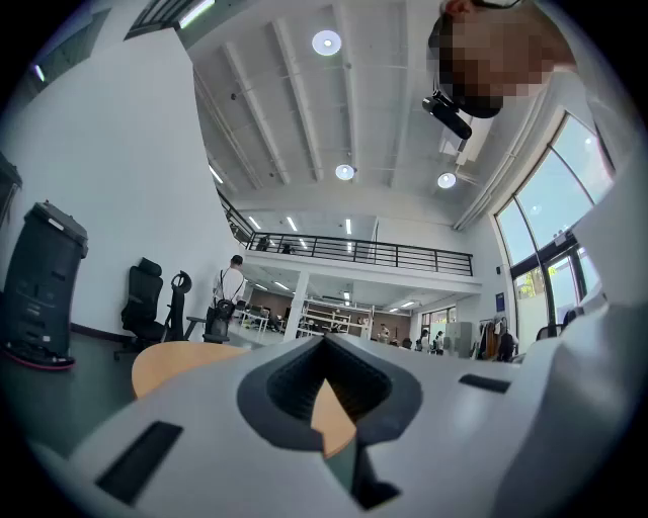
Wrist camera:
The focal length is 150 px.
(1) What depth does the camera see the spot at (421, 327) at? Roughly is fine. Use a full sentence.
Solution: Seen from the camera, the spot at (421, 327) lies at a depth of 684 cm.
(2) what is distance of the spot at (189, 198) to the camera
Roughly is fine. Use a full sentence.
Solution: The distance between the lens and the spot at (189, 198) is 177 cm.
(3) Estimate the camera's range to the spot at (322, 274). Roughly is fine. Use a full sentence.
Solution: In camera coordinates, the spot at (322, 274) has a depth of 451 cm.
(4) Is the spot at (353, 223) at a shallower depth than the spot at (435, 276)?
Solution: no
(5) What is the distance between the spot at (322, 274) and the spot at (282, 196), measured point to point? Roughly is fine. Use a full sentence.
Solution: The direct distance between the spot at (322, 274) and the spot at (282, 196) works out to 395 cm.
